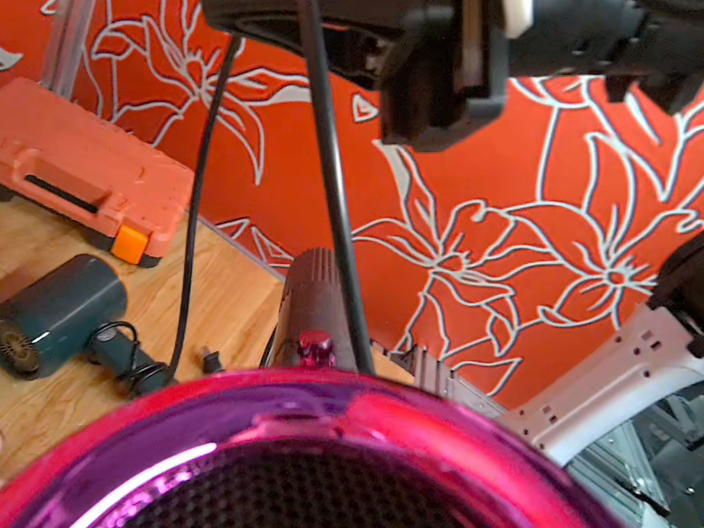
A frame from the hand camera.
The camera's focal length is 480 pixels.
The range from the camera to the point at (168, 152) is 726mm.
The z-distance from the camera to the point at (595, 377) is 435mm.
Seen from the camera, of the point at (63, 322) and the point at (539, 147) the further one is the point at (539, 147).
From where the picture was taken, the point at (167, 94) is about 693mm away.
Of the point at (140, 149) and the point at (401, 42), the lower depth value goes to the point at (401, 42).
